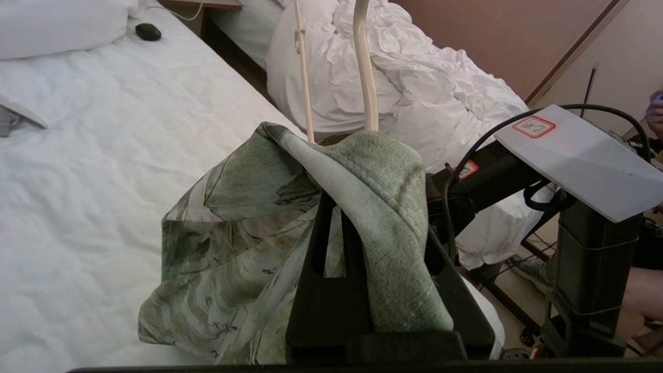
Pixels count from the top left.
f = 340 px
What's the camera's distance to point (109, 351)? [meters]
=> 0.391
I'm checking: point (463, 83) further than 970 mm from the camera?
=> yes
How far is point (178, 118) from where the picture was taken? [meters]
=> 0.713
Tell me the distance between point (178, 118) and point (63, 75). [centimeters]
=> 23.5
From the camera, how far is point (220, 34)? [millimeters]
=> 1504
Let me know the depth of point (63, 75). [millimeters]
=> 678
